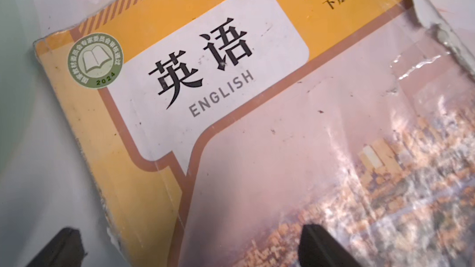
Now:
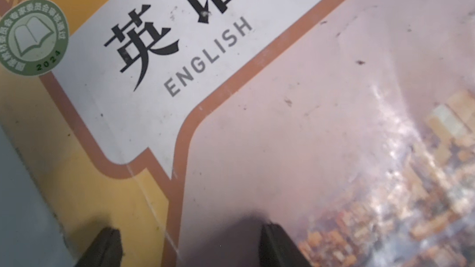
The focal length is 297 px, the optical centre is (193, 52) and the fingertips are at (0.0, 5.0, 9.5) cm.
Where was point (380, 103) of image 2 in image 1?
[331, 140]
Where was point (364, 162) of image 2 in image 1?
[318, 177]
